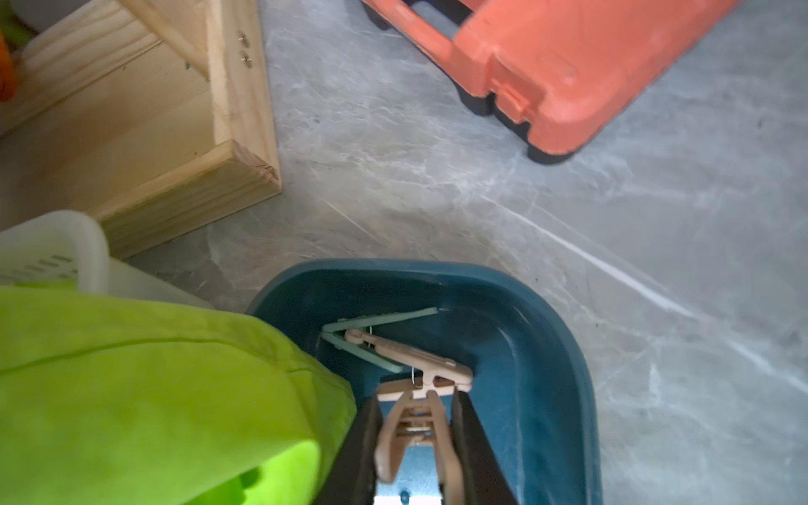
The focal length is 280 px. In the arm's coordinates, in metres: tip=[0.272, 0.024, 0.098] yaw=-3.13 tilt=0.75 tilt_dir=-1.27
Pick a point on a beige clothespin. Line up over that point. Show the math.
Beige clothespin: at (413, 437)
Spot straight below the gripper: (417, 415)
Gap right in the image ≈ 0.000 m
Gap up in the image ≈ -0.004 m
Image right, in the arm's axes = (cos(yaw), sin(yaw)) = (cos(-3.13), sin(-3.13)) = (-1.000, -0.012)
Image up, in the arm's axes = (-sin(yaw), cos(yaw)) = (0.012, -1.000)
Move = gap right × image right + gap up × image up = 0.000 × (-1.000, -0.012) + (-0.004) × (0.012, -1.000) = (0.000, 0.004) m
New position = tip + move = (0.272, 0.024) + (0.000, 0.004) = (0.272, 0.028) m
Length of the move = √(0.000² + 0.004²) = 0.004 m
Lined up to begin with (within 0.02 m)? 0.004 < 0.02, so yes
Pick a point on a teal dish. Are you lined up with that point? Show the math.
Teal dish: at (546, 349)
Spot straight below the gripper: (417, 415)
Gap right in the image ≈ 0.051 m
Gap up in the image ≈ 0.017 m
Image right, in the arm's axes = (cos(yaw), sin(yaw)) = (cos(-3.13), sin(-3.13)) = (-1.000, -0.012)
Image up, in the arm's axes = (-sin(yaw), cos(yaw)) = (0.012, -1.000)
Move = gap right × image right + gap up × image up = 0.051 × (-1.000, -0.012) + 0.017 × (0.012, -1.000) = (-0.051, -0.018) m
New position = tip + move = (0.272, 0.024) + (-0.051, -0.018) = (0.221, 0.006) m
Length of the move = √((-0.051)² + (-0.018)²) = 0.054 m
Lined up (within 0.02 m)? 0.054 ≥ 0.02, so no
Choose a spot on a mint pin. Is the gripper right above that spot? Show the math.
Mint pin: at (363, 322)
Spot straight below the gripper: (417, 415)
Gap right in the image ≈ -0.052 m
Gap up in the image ≈ 0.030 m
Image right, in the arm's axes = (cos(yaw), sin(yaw)) = (cos(-3.13), sin(-3.13)) = (-1.000, -0.012)
Image up, in the arm's axes = (-sin(yaw), cos(yaw)) = (0.012, -1.000)
Move = gap right × image right + gap up × image up = -0.052 × (-1.000, -0.012) + 0.030 × (0.012, -1.000) = (0.052, -0.029) m
New position = tip + move = (0.272, 0.024) + (0.052, -0.029) = (0.324, -0.005) m
Length of the move = √(0.052² + (-0.029)²) = 0.060 m
Lined up (within 0.02 m)? 0.060 ≥ 0.02, so no
